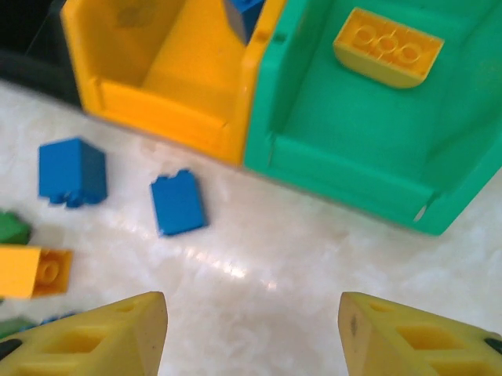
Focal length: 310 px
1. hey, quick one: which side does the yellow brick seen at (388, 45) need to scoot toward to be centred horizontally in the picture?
left
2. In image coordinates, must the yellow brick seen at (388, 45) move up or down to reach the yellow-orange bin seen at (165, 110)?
down
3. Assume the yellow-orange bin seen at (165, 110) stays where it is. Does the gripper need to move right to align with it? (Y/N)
N.
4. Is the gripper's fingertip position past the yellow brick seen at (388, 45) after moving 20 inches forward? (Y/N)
Y.
